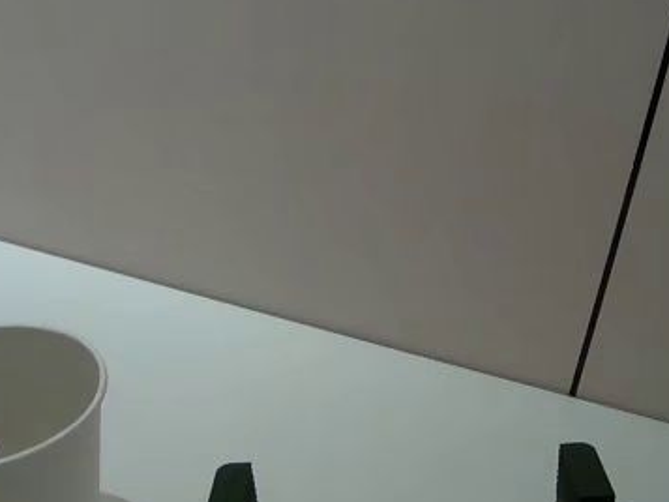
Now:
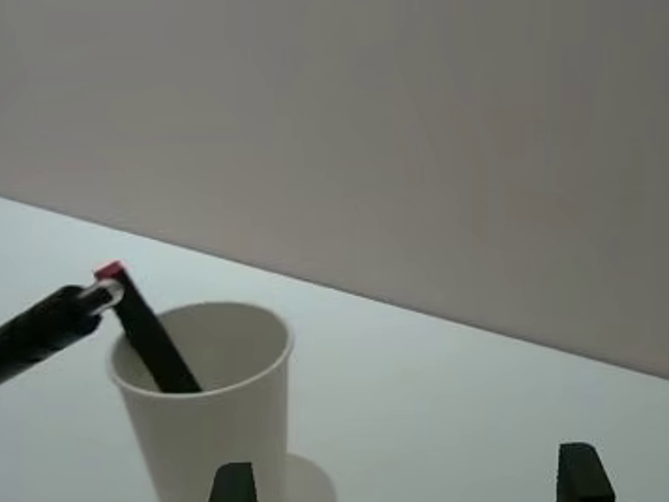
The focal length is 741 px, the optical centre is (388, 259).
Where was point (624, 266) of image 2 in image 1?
[469, 267]
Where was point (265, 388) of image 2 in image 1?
[76, 440]
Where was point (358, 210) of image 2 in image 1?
[176, 199]
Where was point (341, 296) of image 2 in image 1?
[156, 294]
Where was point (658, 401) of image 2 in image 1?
[501, 405]
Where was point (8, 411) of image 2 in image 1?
out of view
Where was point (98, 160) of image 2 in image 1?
out of view
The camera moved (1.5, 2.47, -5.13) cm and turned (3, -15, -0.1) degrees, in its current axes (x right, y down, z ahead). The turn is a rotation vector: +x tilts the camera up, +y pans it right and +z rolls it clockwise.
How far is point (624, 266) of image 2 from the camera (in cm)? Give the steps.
Match in image 1: (469, 267)
Lens distortion: small
Corrected for the turn = (469, 267) rotated by (-3, 15, 0.1) degrees = (676, 308)
Parallax in x = 676 − 624 = 52 px
Pixels from centre = 676 − 388 = 288 px
Depth = (focal length × move right − pixels from centre × move ahead) / parallax = (741 × 1.5 − 288 × (-5.13)) / 52 = (1111.5 − (-1477.44)) / 52 = 2588.94 / 52 = 49.8 cm
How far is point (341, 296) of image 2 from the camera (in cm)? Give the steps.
Match in image 1: (156, 294)
Lens distortion: small
Corrected for the turn = (156, 294) rotated by (-3, 15, 0.1) degrees = (357, 331)
Parallax in y = 331 − 296 = 35 px
Pixels from centre = 331 − 259 = 72 px
Depth = (focal length × move down − pixels from centre × move ahead) / parallax = (741 × 2.47 − 72 × (-5.13)) / 35 = (1830.27 − (-369.36)) / 35 = 2199.63 / 35 = 62.8 cm
